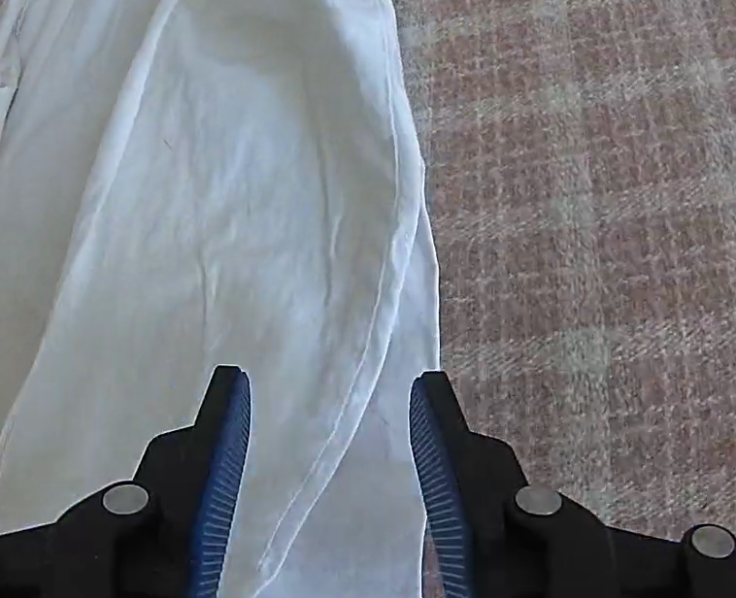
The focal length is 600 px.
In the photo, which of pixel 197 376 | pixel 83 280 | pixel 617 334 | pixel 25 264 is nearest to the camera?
pixel 617 334

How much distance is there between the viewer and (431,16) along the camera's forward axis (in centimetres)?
19.8

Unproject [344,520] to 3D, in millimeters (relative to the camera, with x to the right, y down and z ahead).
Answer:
(-5, 58, 148)

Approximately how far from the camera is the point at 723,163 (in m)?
0.14

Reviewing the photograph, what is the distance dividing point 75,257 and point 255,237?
0.07 m

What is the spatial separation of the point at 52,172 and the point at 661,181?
240 mm

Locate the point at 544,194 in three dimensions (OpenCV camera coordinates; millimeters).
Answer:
(50, -28, 162)

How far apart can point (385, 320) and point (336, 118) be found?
63mm

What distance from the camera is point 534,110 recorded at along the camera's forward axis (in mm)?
171

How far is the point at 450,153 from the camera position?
0.581 ft

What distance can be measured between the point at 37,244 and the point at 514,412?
0.20 m

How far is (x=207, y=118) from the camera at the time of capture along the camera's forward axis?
20.3 centimetres

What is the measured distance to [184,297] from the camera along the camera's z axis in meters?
0.19

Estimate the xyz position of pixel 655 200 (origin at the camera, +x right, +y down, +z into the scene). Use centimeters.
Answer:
(7.9, -2.5, 14.8)

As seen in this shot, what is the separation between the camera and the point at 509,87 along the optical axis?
0.18m

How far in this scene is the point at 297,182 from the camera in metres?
0.18

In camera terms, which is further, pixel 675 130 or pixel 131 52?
pixel 131 52

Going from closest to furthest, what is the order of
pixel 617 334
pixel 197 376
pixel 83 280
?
pixel 617 334, pixel 197 376, pixel 83 280

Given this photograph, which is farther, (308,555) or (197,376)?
(197,376)

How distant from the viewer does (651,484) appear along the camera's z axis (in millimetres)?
127

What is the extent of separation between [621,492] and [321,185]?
12.2 cm

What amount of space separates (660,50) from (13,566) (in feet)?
0.67

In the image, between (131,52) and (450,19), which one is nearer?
(450,19)
